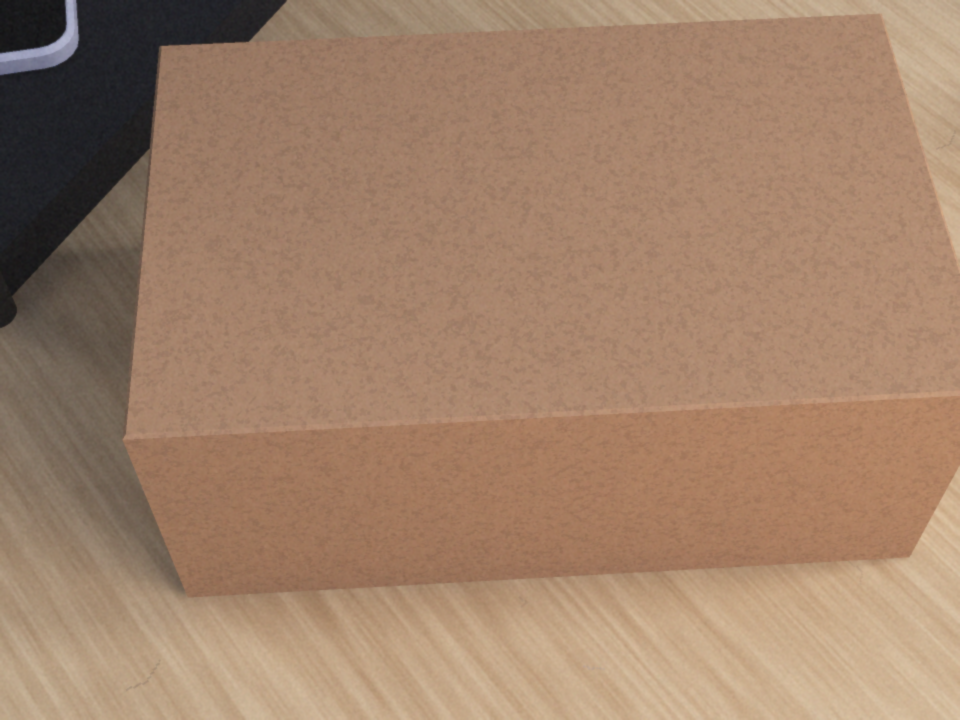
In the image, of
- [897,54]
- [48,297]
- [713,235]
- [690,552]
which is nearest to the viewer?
[713,235]

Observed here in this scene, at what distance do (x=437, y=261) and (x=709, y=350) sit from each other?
63mm

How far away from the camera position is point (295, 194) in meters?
0.33

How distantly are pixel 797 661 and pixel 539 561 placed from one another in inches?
2.64

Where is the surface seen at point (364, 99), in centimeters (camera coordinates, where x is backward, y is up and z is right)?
(-34.7, 6.3, -2.8)

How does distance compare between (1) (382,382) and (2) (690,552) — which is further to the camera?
(2) (690,552)

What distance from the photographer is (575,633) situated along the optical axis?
35.4 centimetres

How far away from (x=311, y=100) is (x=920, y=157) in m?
0.14

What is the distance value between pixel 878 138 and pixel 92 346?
0.22 m

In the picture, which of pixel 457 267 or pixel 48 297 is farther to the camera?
pixel 48 297

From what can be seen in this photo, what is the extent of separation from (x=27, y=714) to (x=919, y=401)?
218 mm

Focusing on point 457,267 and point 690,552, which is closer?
point 457,267

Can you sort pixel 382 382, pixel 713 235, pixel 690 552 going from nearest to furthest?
1. pixel 382 382
2. pixel 713 235
3. pixel 690 552

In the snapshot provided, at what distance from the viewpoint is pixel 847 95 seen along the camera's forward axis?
34.7cm

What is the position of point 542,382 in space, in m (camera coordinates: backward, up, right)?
(-0.302, -0.005, 0.013)

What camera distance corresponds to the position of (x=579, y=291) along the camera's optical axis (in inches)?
12.39

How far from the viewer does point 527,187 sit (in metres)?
0.33

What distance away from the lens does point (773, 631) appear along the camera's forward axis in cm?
35.4

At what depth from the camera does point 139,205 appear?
0.43 m

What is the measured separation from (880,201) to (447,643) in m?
0.15

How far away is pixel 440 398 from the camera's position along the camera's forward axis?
0.30 metres

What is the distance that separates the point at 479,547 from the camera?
0.34 meters

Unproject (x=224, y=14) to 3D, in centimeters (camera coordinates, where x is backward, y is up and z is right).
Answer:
(-45.2, 10.9, -8.0)
